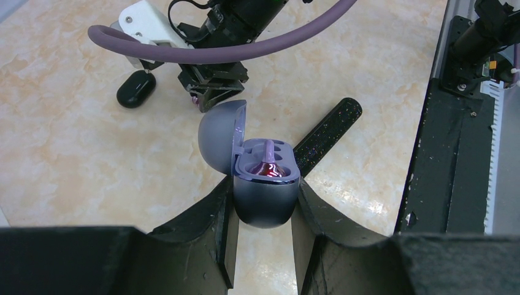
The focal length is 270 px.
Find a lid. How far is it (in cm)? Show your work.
Location: (222, 122)
Endpoints: (218, 170), (223, 103)
Size in the image = sqrt((223 - 218)**2 + (170 - 103)**2) = 67 px
Actual size ~ 2.8 cm
Depth = focal length * actual size / size in the image = 270 * 2.8 / 67 = 11.3 cm
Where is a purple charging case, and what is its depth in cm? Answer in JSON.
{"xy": [264, 193], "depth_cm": 9.9}
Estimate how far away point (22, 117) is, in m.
0.380
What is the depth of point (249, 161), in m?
0.106
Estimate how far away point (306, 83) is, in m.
0.452
